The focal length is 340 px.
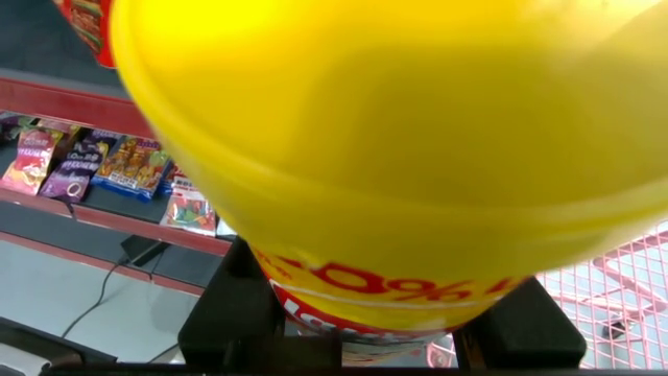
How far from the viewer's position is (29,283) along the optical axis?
1.227m

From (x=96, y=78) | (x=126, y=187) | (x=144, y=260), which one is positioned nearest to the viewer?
(x=96, y=78)

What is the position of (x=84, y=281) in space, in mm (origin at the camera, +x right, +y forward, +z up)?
(-883, 1218, -330)

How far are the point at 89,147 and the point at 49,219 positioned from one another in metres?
0.568

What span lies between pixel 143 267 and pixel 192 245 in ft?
1.624

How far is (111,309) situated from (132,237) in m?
0.275

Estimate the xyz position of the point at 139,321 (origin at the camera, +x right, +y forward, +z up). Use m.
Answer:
(-0.645, 1.147, -0.444)

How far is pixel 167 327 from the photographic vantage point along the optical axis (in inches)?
44.42

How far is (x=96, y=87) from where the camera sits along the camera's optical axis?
0.357 metres

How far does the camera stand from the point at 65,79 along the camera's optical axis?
1.202ft

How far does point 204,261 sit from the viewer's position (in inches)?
44.02

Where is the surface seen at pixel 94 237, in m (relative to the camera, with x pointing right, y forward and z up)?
(-0.806, 1.160, -0.164)

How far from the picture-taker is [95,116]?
0.368 meters

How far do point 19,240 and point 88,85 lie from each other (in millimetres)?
1212

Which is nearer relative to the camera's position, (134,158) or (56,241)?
(134,158)

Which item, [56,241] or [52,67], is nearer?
[52,67]

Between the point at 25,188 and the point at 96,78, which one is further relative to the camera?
the point at 25,188

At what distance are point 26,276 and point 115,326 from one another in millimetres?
416

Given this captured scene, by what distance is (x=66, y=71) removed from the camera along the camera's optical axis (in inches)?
14.73

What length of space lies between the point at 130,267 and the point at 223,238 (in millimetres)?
600

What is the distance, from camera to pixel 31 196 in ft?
2.632

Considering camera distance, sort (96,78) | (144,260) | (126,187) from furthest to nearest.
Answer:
1. (144,260)
2. (126,187)
3. (96,78)

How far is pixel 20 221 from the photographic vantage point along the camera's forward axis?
3.950 ft
